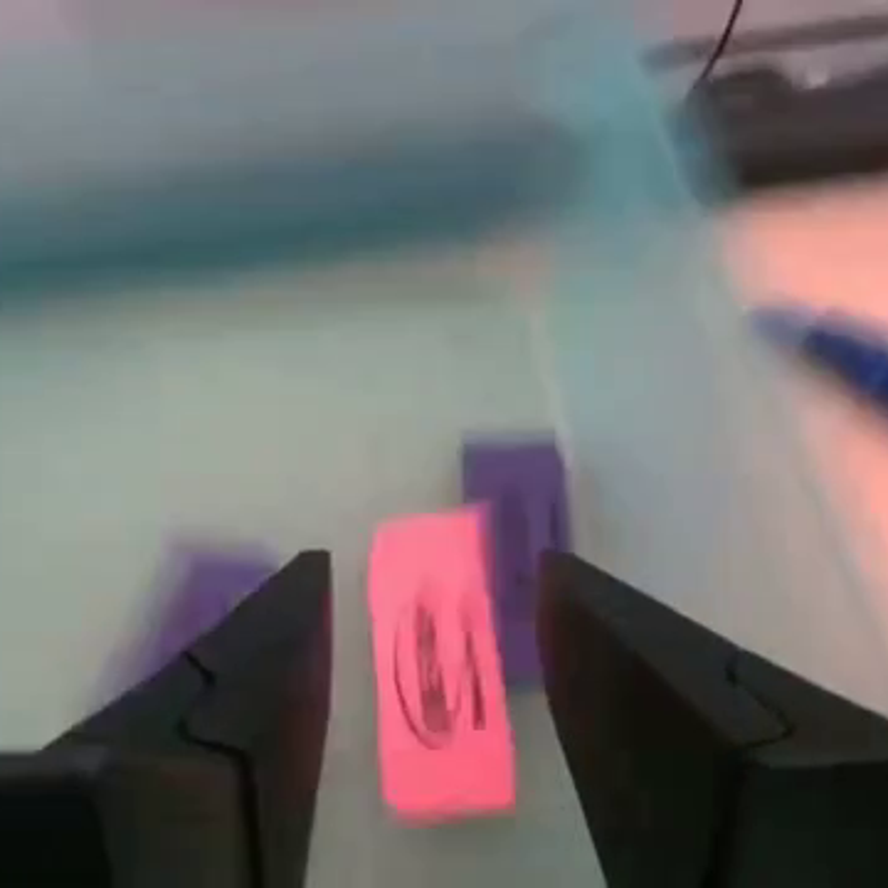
Please estimate the fingertips' distance from the purple eraser near (514,469).
2.0in
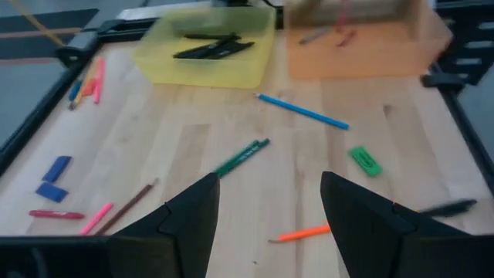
Please estimate the fingertips' distance from the orange bin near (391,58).
15.9in
